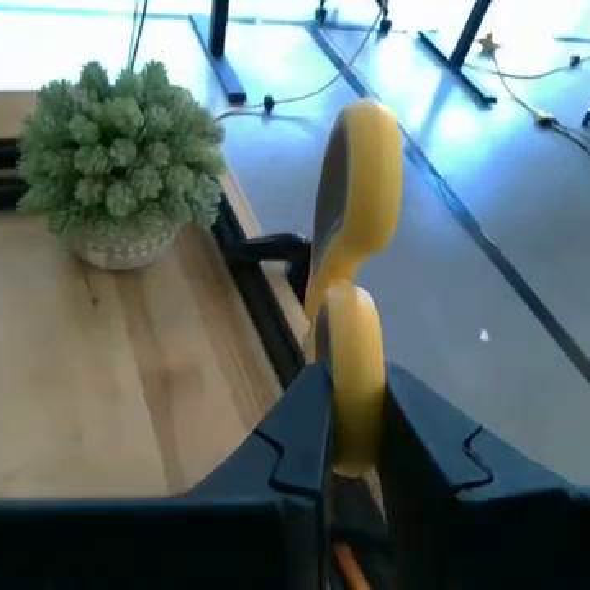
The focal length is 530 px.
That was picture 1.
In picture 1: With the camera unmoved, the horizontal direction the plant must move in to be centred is right.
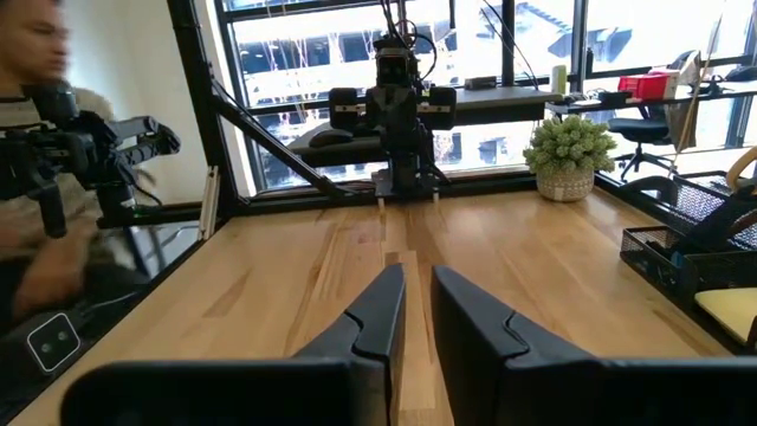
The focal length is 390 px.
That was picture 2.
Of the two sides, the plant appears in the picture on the right.
